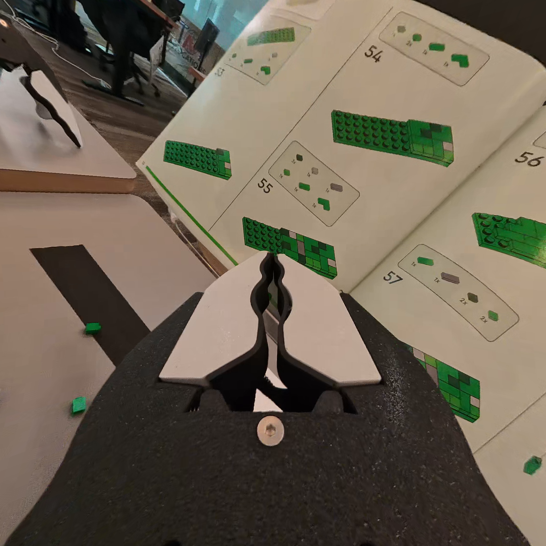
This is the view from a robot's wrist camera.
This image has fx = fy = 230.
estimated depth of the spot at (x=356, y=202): 12.9 centimeters
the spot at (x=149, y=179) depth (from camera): 17.3 centimeters
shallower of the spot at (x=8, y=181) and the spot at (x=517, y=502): the spot at (x=517, y=502)
